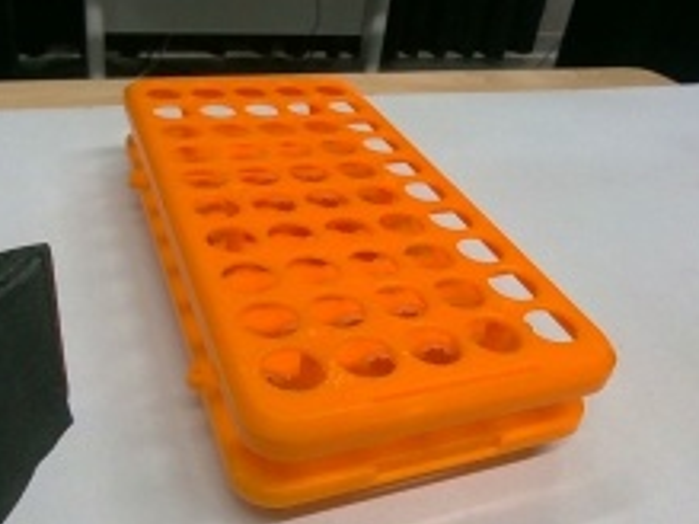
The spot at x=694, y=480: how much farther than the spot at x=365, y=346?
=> 0.038 meters
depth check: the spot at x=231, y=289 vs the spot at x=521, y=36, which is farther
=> the spot at x=521, y=36
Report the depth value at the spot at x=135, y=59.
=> 2.122 meters
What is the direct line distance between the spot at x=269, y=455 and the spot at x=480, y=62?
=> 2.604 meters
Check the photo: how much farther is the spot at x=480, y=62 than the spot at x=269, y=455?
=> 2.422 meters
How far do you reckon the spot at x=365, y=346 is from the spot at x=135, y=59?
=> 2.127 meters
